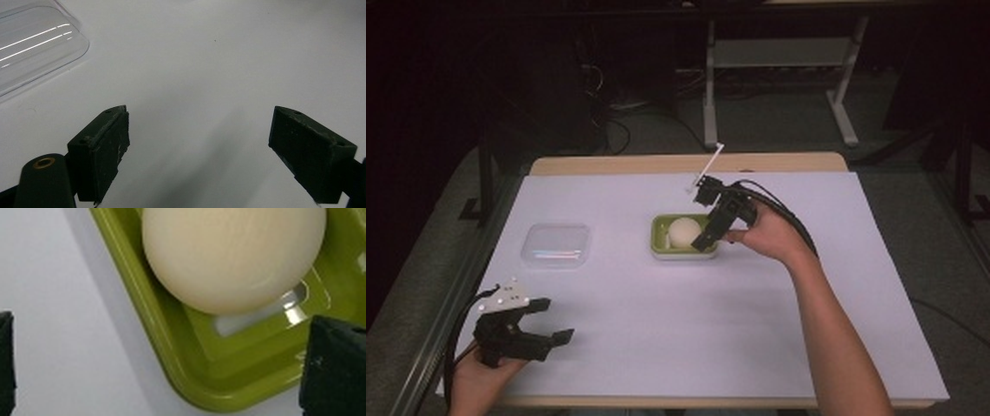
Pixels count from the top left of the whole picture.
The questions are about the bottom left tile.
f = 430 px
Which has the lower depth value, the smooth round cream soap at (232, 223) or the glossy green soap dish at (350, 282)?
A) the smooth round cream soap
B) the glossy green soap dish
A)
Range to the surface at (159, 332)?
A) 0.051 m
B) 0.156 m
C) 0.089 m
B)
Is the camera more than 0.1 m away from the surface at (271, 404)?
A) No
B) Yes
B)
How far does the surface at (236, 361) lie from the point of view of this shot?
A) 0.179 m
B) 0.726 m
C) 0.456 m
D) 0.286 m
A)
What's the depth of the surface at (143, 339) in this frame?
A) 0.073 m
B) 0.191 m
C) 0.045 m
D) 0.118 m
B)
Work out how far the surface at (250, 264) is from the camera's viewpoint.
A) 0.151 m
B) 0.288 m
A)
